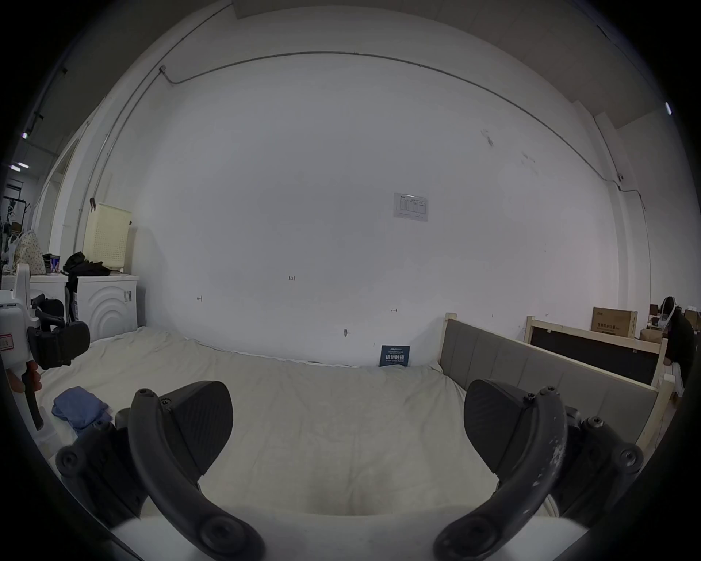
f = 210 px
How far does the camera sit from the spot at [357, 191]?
Somewhere near 117.6 cm.
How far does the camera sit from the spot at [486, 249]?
Somewhere near 122.6 cm.
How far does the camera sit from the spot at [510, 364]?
Somewhere near 54.4 cm.
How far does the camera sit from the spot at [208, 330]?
Somewhere near 112.1 cm.
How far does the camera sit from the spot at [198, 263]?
Somewhere near 112.0 cm.
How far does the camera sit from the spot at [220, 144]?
Somewhere near 111.4 cm.
